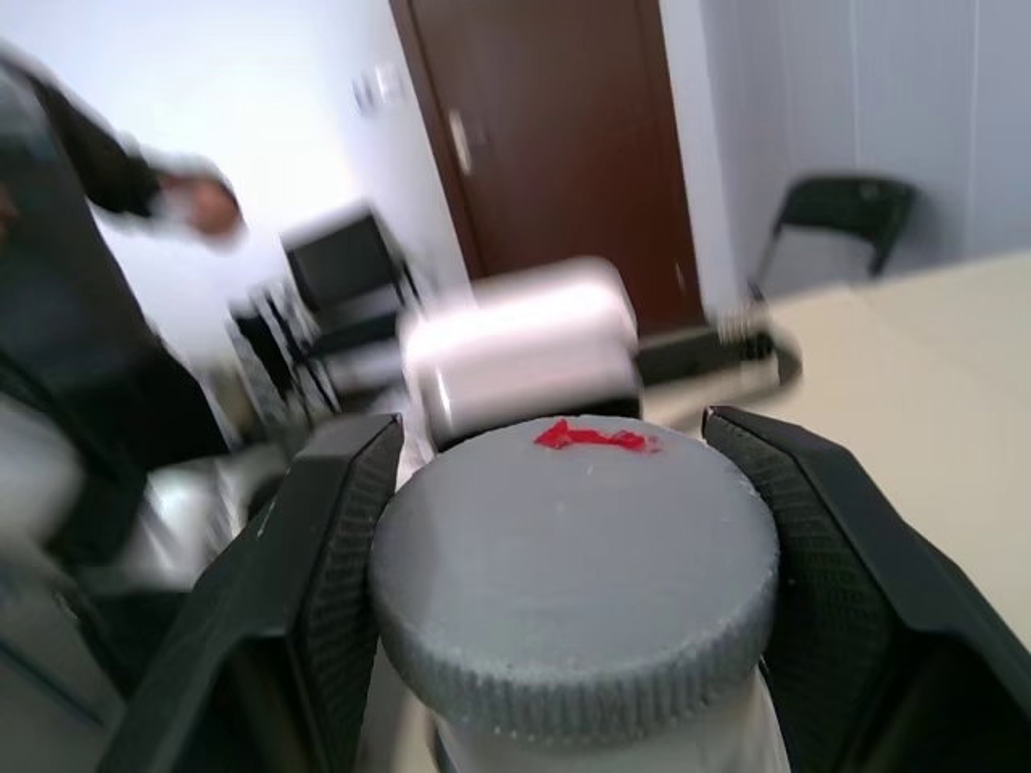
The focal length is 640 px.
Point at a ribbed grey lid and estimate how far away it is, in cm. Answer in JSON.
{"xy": [574, 595], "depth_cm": 6.8}
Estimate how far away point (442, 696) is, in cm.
6.7
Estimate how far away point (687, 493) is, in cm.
7.9
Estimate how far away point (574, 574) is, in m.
0.071
